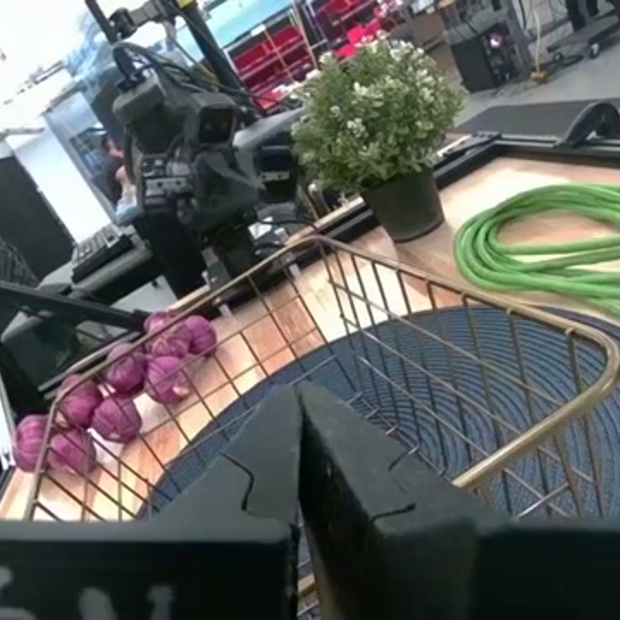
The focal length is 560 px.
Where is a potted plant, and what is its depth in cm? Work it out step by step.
Location: (381, 100)
Opposite edges: (341, 190), (436, 68)
Size in pixels = √((436 − 341)² + (190 − 68)²) = 155 px
Physical size ≈ 15.5 cm
Distance from the camera = focal length × physical size / size in pixels = 560 × 15.5 / 155 = 56.0 cm
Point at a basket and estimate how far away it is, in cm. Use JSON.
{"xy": [481, 396], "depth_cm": 33.7}
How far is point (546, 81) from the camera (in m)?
3.335
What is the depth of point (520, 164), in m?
0.646
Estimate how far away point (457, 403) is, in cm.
34.2
